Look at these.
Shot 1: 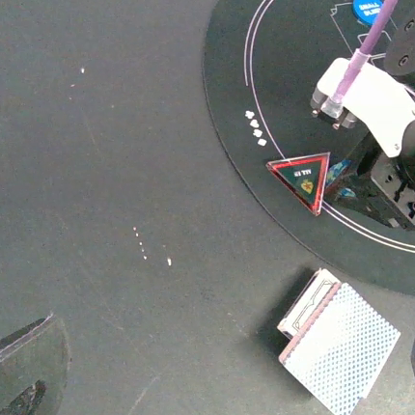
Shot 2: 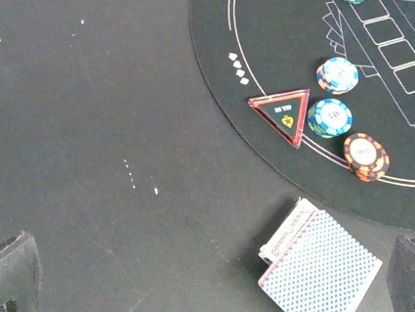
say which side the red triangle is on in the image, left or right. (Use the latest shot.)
Right
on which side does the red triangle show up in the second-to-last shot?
Right
